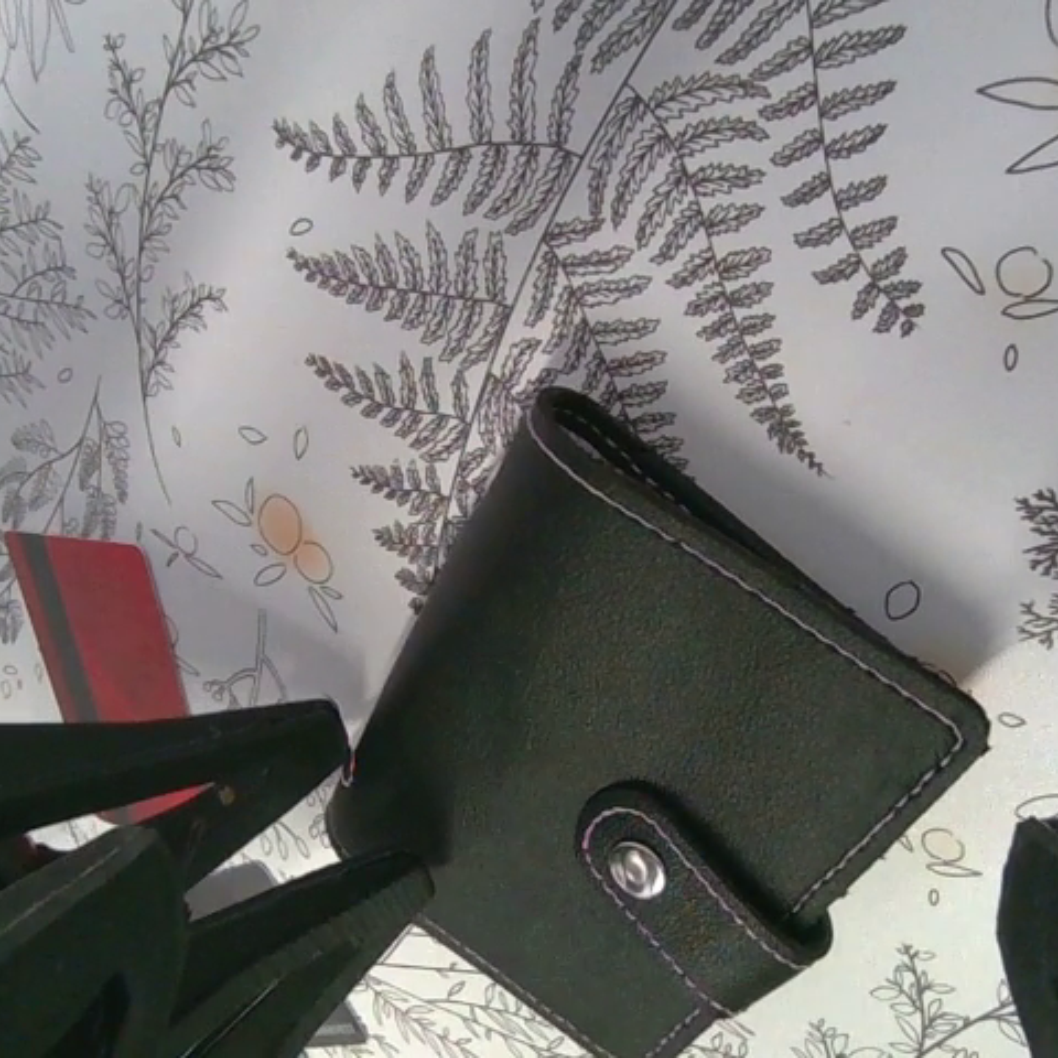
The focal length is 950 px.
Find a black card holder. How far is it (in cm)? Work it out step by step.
Pixel: (657, 748)
Opposite edges: (428, 602), (825, 913)
Apparent size = √((825 - 428)² + (913 - 602)²) = 504 px
Physical size ≈ 7.7 cm
Depth = focal length × physical size / apparent size = 950 × 7.7 / 504 = 14.5 cm
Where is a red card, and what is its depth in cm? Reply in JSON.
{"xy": [93, 607], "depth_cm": 22.6}
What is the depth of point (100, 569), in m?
0.220
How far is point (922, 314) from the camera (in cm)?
11.6
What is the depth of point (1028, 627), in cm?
12.3
